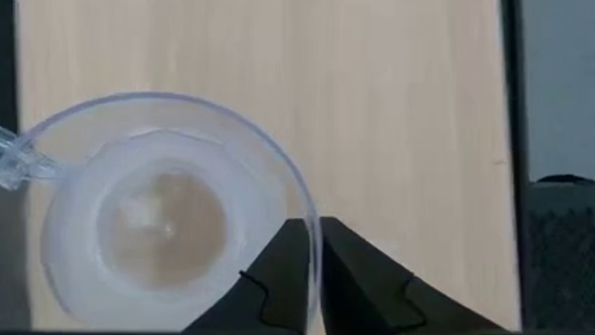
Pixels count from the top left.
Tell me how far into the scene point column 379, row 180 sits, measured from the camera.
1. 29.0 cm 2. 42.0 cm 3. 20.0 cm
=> 3
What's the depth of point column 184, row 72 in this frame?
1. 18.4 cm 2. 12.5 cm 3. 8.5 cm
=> 1
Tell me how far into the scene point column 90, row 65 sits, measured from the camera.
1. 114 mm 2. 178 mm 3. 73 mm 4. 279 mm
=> 2
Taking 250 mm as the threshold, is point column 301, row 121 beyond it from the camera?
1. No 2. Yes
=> 1
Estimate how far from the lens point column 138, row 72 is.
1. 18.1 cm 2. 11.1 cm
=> 1
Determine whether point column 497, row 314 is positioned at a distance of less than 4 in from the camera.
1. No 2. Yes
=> 1
